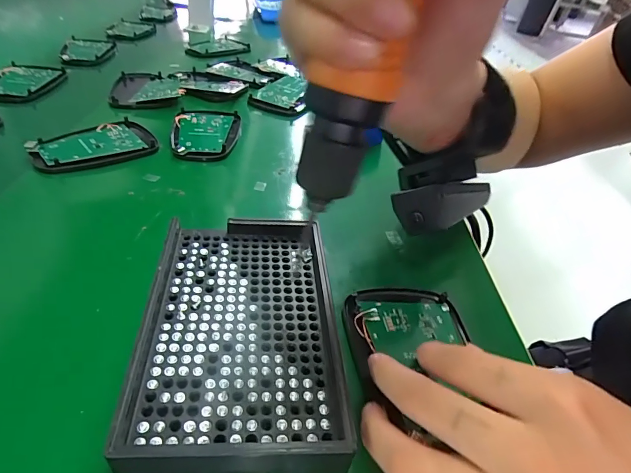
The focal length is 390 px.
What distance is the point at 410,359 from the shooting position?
19.6 centimetres

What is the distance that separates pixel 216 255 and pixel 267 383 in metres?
0.09

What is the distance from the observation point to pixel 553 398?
0.13 meters

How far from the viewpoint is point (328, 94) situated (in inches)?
5.38

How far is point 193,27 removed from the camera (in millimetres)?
662

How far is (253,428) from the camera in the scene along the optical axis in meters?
0.15

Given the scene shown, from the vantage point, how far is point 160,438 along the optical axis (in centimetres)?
14.6

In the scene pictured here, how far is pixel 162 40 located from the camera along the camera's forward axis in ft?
2.14

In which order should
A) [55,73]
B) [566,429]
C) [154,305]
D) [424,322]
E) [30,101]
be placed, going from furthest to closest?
[55,73] → [30,101] → [424,322] → [154,305] → [566,429]

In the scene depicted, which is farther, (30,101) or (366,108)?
(30,101)

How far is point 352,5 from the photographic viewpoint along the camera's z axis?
11.8 cm

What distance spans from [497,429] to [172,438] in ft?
0.38

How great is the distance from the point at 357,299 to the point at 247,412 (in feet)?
0.29

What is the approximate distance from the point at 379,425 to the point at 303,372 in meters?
0.04

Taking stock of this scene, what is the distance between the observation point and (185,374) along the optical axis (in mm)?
167

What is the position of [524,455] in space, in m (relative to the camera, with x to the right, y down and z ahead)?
(0.063, 0.066, 0.123)

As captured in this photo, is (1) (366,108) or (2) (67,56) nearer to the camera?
(1) (366,108)

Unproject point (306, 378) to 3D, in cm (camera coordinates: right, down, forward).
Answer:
(-0.5, 6.3, 17.4)

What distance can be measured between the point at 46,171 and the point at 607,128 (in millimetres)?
414

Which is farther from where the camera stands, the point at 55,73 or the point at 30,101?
the point at 55,73

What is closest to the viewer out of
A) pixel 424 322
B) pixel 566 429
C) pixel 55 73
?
pixel 566 429

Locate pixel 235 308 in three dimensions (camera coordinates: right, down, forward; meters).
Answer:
(-0.041, 0.037, 0.198)

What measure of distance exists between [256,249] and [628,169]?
1.312ft
